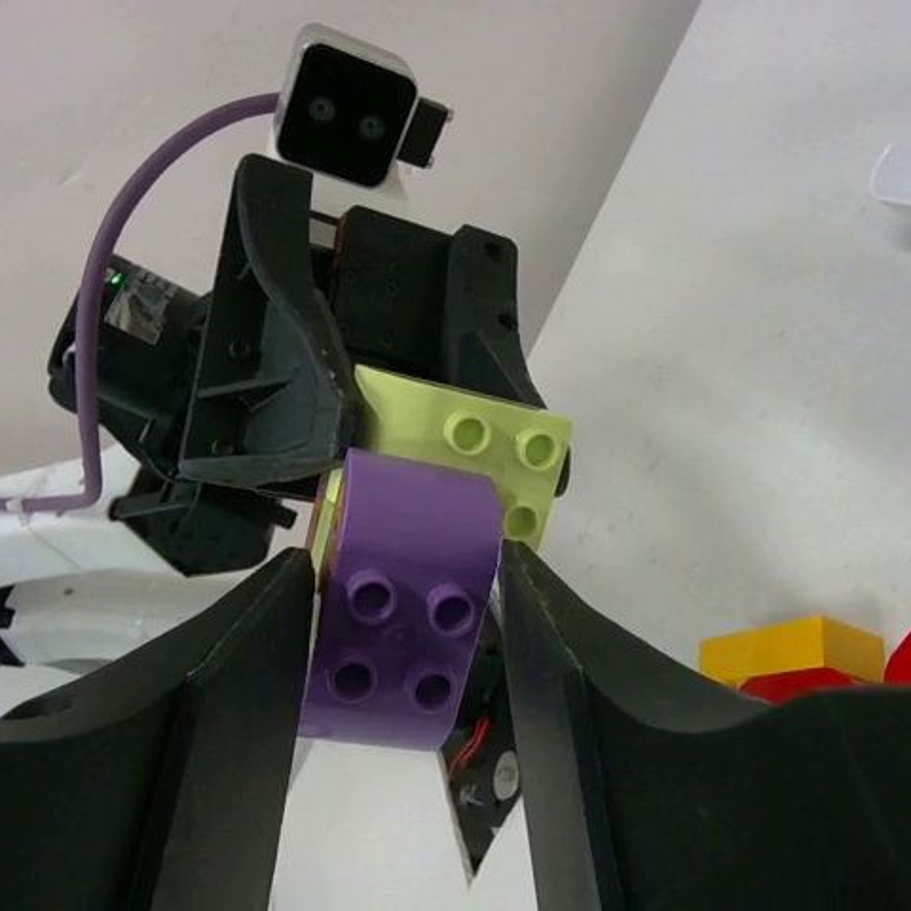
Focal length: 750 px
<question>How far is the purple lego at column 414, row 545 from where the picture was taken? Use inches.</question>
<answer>Close to 5.5 inches.</answer>
